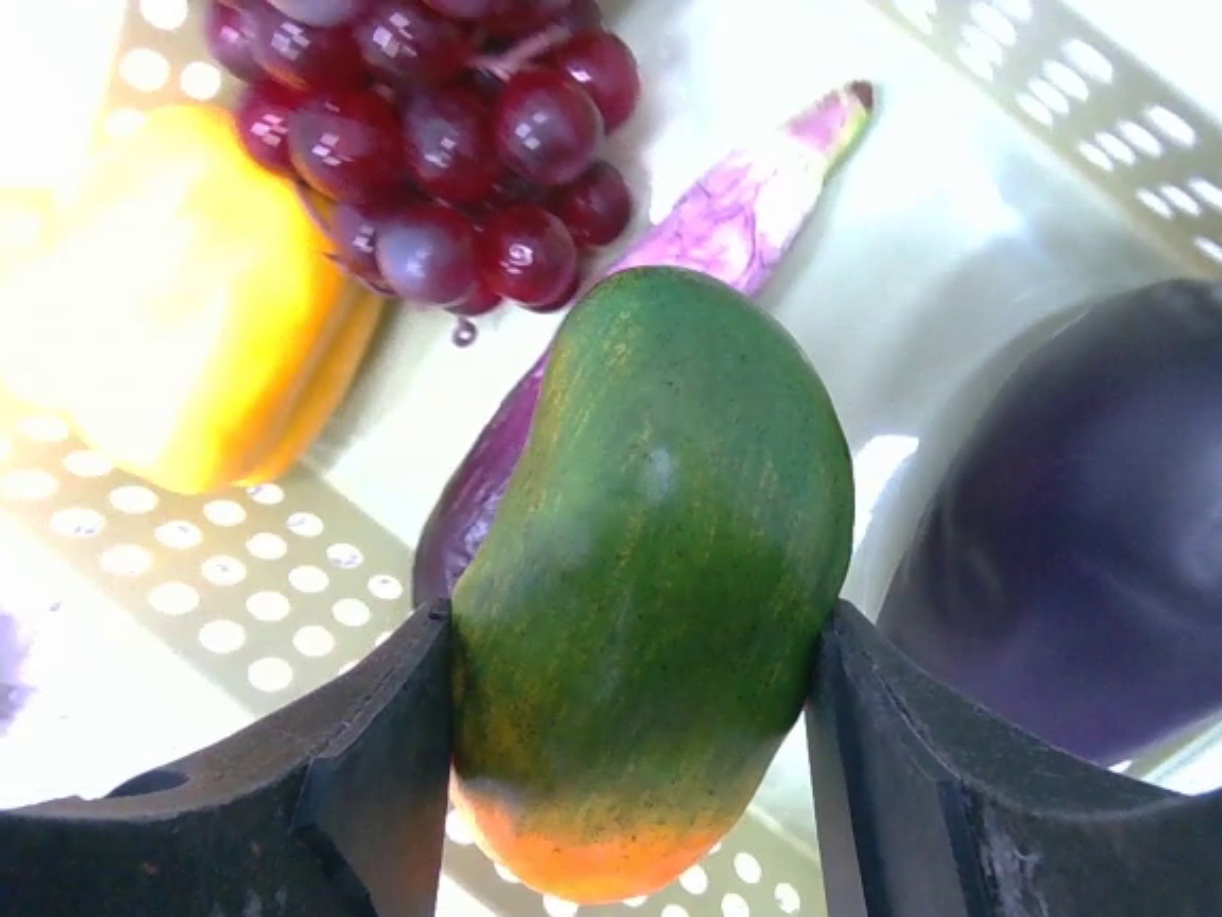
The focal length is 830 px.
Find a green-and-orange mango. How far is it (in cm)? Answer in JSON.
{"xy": [650, 531], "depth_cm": 10.8}
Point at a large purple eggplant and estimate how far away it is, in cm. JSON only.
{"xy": [1146, 521], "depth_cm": 13.3}
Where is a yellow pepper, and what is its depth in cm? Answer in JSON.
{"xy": [191, 298], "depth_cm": 18.0}
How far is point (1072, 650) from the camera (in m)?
0.147
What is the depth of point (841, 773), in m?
0.104
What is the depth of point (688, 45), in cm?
19.2
